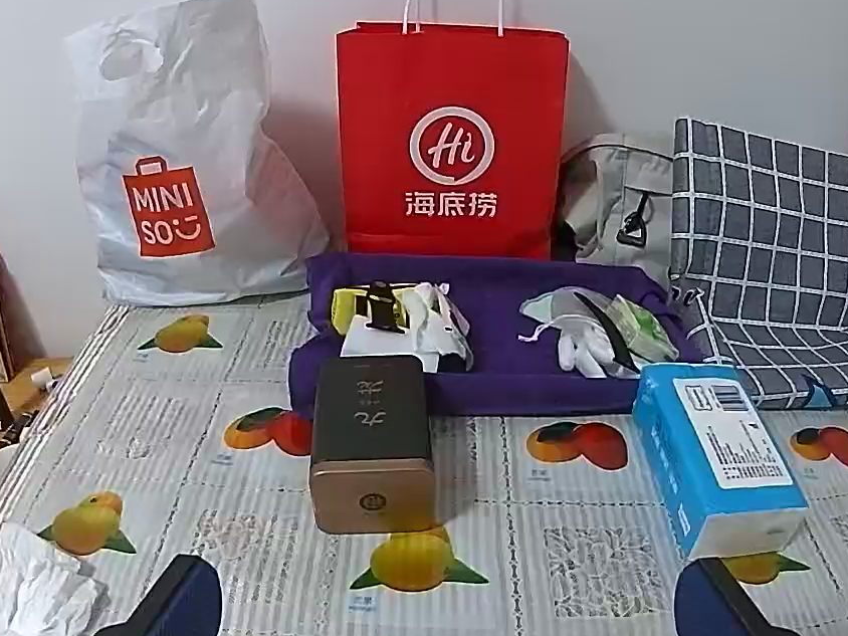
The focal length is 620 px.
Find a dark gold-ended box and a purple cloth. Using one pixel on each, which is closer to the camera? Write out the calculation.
Dark gold-ended box: at (374, 446), depth ≈ 39.7 cm
Purple cloth: at (540, 389), depth ≈ 50.0 cm
Depths: 39.7 < 50.0
Closer: dark gold-ended box
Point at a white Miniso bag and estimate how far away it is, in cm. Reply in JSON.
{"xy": [178, 168], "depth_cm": 49.6}
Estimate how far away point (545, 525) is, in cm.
43.1
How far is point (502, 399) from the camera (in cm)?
50.5
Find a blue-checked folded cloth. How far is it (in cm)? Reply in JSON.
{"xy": [771, 258], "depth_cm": 60.4}
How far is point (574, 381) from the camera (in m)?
0.499
